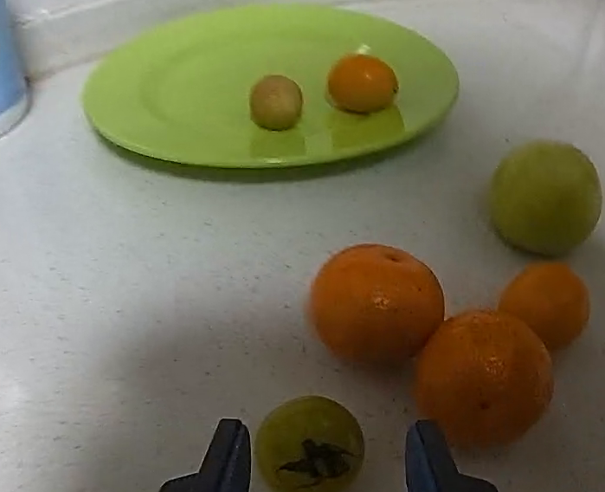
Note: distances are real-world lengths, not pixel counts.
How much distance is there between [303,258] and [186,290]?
0.157 ft

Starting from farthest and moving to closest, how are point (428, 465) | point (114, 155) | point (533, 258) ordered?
point (114, 155)
point (533, 258)
point (428, 465)

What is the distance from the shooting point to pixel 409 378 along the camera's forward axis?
171 mm

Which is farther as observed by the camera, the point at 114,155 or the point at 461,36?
the point at 461,36

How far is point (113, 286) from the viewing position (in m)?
0.20

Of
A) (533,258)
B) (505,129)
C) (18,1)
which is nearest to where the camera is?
(533,258)

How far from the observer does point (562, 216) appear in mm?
193

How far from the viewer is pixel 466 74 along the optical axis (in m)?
0.35

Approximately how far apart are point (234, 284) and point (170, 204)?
60 mm

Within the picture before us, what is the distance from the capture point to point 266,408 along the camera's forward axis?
0.16m

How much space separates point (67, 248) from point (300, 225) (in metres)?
0.10

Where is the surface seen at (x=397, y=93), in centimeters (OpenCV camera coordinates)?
(5.1, -8.4, 28.0)

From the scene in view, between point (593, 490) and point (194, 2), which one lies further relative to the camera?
point (194, 2)

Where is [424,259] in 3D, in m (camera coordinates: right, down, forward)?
(0.050, 0.005, 0.213)

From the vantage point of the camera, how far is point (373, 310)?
0.15 m

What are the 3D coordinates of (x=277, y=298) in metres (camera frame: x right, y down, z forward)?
(-0.009, 0.019, 0.198)

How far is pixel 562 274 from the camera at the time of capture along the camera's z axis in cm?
16.9

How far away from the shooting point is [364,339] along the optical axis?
154 millimetres

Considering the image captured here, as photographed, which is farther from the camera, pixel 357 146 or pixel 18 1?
pixel 18 1

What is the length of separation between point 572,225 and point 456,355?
97 mm

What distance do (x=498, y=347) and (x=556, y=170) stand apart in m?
0.10

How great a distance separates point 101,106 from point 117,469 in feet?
0.66

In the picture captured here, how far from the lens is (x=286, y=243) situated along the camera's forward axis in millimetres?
220
